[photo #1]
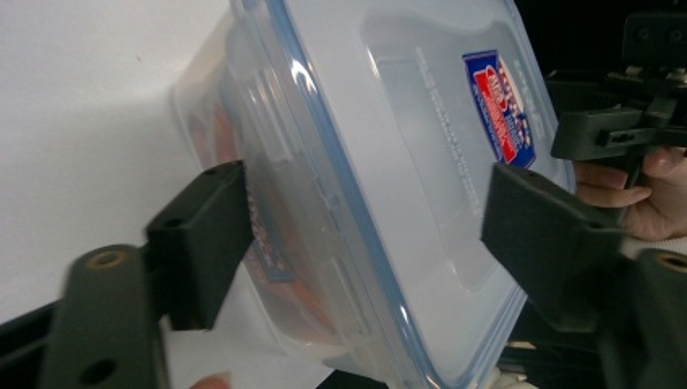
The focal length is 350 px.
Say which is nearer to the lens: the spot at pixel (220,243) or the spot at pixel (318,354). spot at pixel (220,243)
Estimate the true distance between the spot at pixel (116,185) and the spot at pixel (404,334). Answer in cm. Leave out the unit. 9.0
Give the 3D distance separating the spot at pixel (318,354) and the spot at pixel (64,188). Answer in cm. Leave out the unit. 9.4
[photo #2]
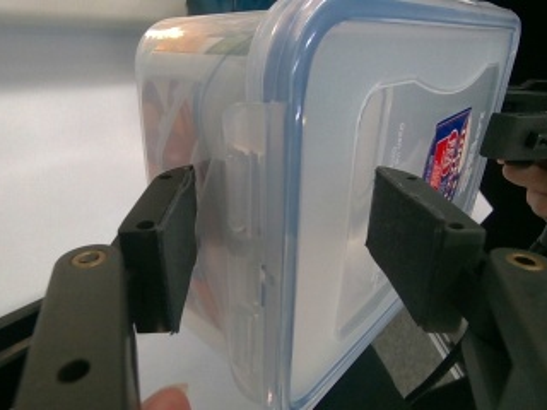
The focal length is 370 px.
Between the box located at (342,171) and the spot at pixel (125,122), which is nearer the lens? box located at (342,171)
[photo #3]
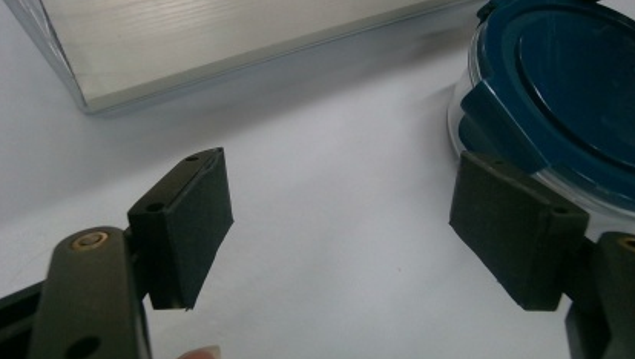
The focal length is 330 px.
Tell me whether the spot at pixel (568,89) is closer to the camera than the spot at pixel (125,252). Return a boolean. False
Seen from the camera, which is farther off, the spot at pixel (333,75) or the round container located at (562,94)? spot at pixel (333,75)
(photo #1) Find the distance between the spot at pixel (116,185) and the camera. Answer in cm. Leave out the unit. 10.1
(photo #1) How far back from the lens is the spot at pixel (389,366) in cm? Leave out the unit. 8.2
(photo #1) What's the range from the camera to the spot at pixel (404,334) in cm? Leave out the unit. 7.6
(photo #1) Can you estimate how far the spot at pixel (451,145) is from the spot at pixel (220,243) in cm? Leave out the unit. 7.2
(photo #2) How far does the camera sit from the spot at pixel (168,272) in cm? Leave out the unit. 7.7
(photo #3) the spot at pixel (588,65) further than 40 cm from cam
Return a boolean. False
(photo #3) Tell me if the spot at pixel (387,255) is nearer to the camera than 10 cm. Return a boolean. False
